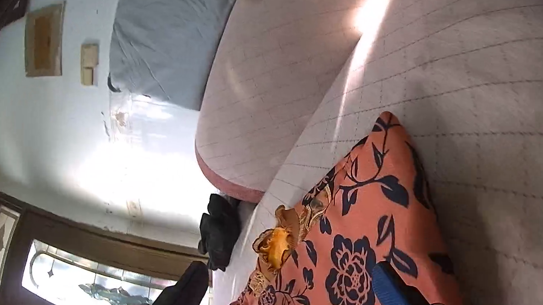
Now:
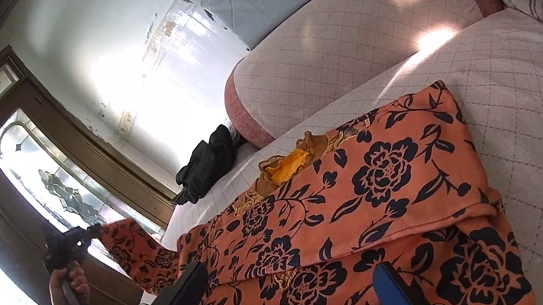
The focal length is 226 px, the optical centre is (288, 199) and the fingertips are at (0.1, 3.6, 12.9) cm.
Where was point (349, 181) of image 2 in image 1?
[324, 286]
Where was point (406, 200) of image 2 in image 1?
out of view
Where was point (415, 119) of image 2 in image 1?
[366, 204]
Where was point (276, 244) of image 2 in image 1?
out of view
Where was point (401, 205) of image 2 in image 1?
out of view
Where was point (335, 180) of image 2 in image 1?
[312, 281]
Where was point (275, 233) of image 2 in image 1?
out of view
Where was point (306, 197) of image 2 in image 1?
[295, 295]
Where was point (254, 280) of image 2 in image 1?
out of view
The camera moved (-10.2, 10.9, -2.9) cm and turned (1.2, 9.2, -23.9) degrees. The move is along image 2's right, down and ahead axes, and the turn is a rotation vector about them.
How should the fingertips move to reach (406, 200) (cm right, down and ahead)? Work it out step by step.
Same point in image 1: out of view, so can't triangulate
Depth by eye ≈ 17.0 cm
Right of the camera ≈ 9.8 cm
Down from the camera ≈ 0.1 cm
Offset = (right, down, depth) - fingertips = (9.8, 0.1, 17.0) - (0.1, 3.6, 12.9) = (9.7, -3.5, 4.1) cm
Would the fingertips close on that exact spot? no
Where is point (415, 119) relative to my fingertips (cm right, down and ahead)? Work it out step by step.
Same point in image 1: (366, 204)
Lens distortion: too large to triangulate
Depth by eye ≈ 20.3 cm
Right of the camera ≈ 13.5 cm
Down from the camera ≈ -8.5 cm
Offset = (right, down, depth) - fingertips = (13.5, -8.5, 20.3) - (0.1, 3.6, 12.9) = (13.4, -12.1, 7.4) cm
Would the fingertips close on that exact spot? no
